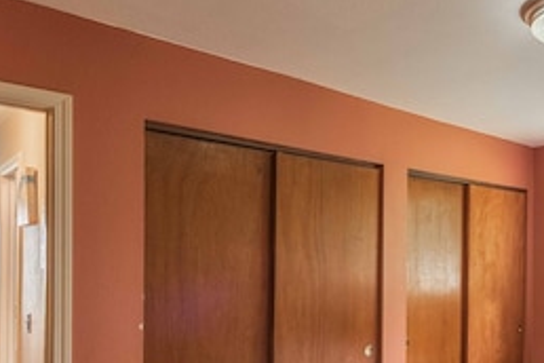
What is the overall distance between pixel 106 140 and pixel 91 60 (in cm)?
33

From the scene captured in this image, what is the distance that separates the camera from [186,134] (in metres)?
2.74

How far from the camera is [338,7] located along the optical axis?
7.14 feet

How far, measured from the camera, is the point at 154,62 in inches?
105

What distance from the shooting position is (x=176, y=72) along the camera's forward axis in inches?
107

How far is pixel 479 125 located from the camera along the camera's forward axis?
11.9 ft

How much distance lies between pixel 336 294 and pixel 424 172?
1.07 metres

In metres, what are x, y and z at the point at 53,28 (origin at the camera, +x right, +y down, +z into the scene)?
(-0.78, -0.56, 2.49)

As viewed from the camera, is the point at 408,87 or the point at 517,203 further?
the point at 517,203

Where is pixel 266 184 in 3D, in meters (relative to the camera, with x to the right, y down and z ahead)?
(0.01, 0.03, 2.94)

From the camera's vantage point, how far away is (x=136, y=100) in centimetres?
261

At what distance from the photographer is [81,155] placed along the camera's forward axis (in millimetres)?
2455

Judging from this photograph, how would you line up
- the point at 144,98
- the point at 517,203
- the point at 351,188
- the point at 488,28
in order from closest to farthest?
1. the point at 488,28
2. the point at 144,98
3. the point at 351,188
4. the point at 517,203

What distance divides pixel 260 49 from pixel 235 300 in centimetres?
123

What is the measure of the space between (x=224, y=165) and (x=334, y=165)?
648 millimetres

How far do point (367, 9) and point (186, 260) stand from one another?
141cm

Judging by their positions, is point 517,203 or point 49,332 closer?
point 49,332

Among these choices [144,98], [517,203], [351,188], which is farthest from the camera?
[517,203]

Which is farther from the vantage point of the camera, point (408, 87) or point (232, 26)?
point (408, 87)

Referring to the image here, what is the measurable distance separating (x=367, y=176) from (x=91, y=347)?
5.68 feet

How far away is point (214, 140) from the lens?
281 cm

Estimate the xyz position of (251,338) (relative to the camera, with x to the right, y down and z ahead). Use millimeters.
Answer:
(-85, 831, 2805)

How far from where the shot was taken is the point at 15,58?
2402 mm
